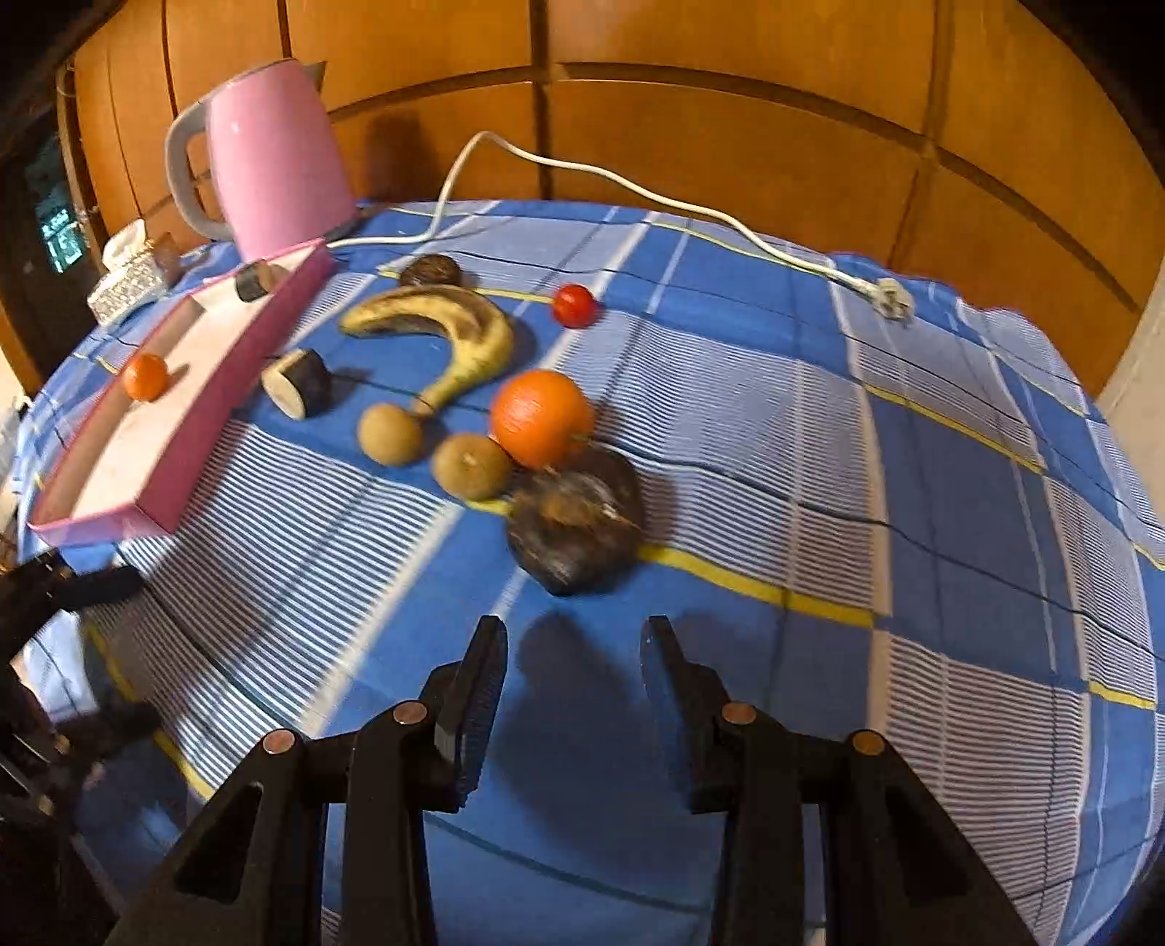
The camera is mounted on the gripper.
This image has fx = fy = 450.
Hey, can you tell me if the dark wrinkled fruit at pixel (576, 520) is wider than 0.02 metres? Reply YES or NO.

YES

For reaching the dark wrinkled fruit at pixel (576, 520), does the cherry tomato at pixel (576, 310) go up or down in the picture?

down

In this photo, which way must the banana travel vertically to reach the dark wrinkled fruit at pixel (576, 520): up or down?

down

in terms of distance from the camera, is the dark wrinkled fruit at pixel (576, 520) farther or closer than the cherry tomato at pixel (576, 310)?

closer

